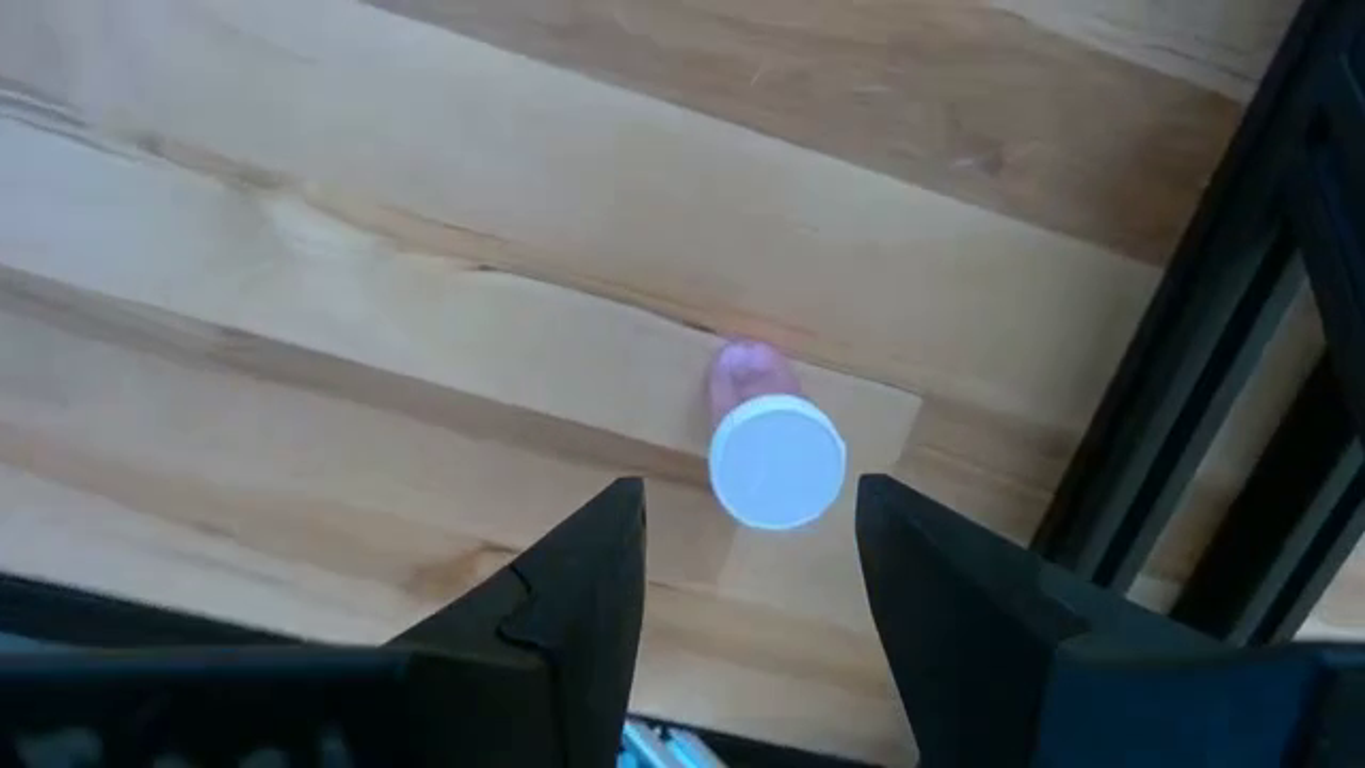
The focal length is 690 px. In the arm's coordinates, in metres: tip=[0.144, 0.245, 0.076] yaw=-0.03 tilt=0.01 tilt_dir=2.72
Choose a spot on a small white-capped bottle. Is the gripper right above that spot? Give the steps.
Small white-capped bottle: at (779, 457)
Spot straight below the gripper: (755, 451)
Error right in the image ≈ 0.004 m
Error up in the image ≈ -0.002 m
Image right, in the arm's axes = (cos(yaw), sin(yaw)) = (cos(-0.03), sin(-0.03)) = (1.000, -0.030)
Image up, in the arm's axes = (-sin(yaw), cos(yaw)) = (0.030, 1.000)
Move = error right * image right + error up * image up = 0.004 * (1.000, -0.030) + (-0.002) * (0.030, 1.000) = (0.004, -0.002) m
New position = tip + move = (0.144, 0.245) + (0.004, -0.002) = (0.148, 0.243) m
Length of the move = sqrt(0.004^2 + (-0.002)^2) = 0.004 m
Lined up (within 0.02 m)? 0.004 < 0.02, so yes
